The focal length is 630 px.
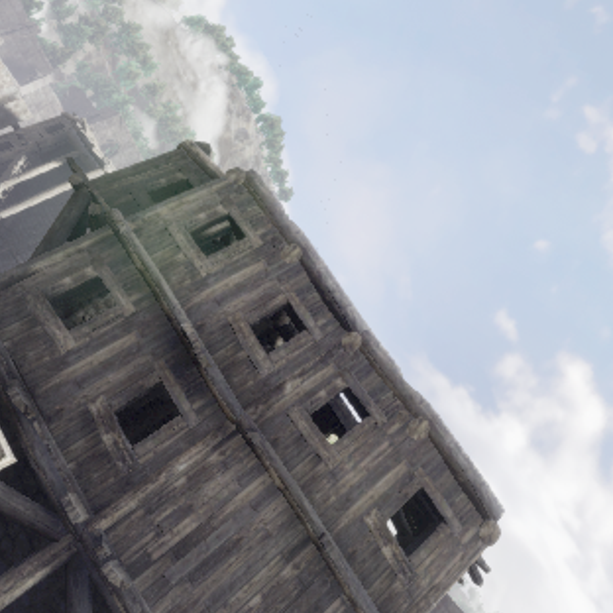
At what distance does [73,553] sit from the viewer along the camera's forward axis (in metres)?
11.8

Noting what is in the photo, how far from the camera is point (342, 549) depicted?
12.2 meters

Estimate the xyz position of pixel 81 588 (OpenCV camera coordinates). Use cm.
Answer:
(-334, 421, 1176)

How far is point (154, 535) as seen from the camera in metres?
11.9

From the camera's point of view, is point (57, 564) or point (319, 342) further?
point (319, 342)

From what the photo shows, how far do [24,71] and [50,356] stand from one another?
211 ft

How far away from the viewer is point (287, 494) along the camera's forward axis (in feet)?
40.2

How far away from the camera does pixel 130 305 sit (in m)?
12.9

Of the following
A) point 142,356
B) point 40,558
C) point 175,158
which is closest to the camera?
point 40,558

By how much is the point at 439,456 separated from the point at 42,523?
6766 mm

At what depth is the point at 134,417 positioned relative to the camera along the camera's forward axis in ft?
63.5

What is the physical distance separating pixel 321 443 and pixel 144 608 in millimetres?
3597

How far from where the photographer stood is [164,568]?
11.8m

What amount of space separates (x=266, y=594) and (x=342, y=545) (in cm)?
143

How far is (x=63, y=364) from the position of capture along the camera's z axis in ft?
41.3

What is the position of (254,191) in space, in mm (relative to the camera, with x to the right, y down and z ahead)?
(-1093, -2603, 14058)

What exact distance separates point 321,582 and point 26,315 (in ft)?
23.0

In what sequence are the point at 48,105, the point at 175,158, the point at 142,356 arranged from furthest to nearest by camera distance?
the point at 48,105, the point at 175,158, the point at 142,356

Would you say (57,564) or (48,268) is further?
(48,268)

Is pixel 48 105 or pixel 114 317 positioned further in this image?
pixel 48 105

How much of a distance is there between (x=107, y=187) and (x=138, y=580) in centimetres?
872

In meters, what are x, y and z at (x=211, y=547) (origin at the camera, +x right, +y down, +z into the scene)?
(-1.42, 3.82, 11.90)

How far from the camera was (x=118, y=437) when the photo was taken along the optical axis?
12.2m
